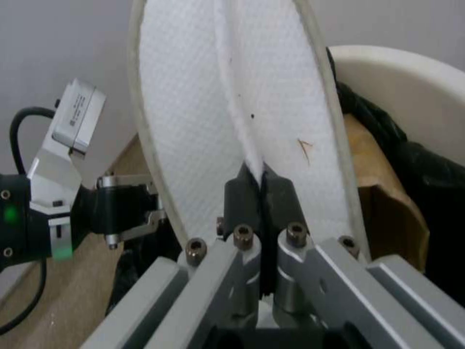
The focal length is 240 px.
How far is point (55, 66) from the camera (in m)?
0.592
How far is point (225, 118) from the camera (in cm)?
13.9
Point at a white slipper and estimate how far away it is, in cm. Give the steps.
Position in the image: (231, 83)
Edge pixels: (143, 150), (340, 113)
Apparent size = √((340 - 143)² + (150 - 113)²) = 200 px
Actual size ≈ 12.0 cm
Depth = focal length · actual size / apparent size = 240 · 12.0 / 200 = 14.4 cm
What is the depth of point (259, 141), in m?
0.141
